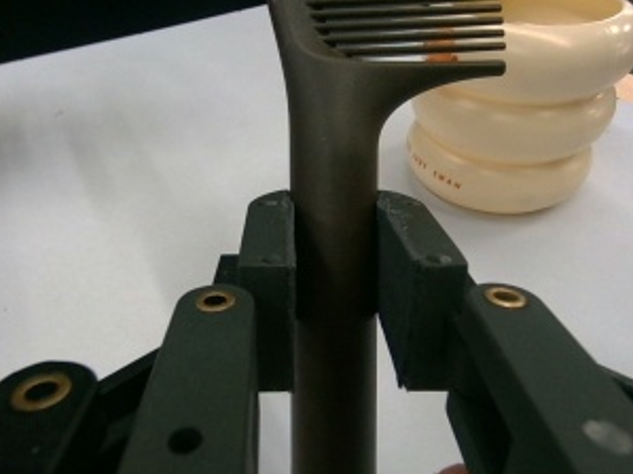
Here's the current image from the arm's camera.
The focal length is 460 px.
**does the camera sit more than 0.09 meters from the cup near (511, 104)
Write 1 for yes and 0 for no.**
1

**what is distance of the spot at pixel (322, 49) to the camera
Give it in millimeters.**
88 millimeters

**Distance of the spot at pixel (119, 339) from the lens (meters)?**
0.205 meters

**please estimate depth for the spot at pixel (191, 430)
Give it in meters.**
0.048 meters

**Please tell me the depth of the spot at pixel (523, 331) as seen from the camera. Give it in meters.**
0.065 meters

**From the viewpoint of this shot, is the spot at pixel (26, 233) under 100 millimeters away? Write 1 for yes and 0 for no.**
0

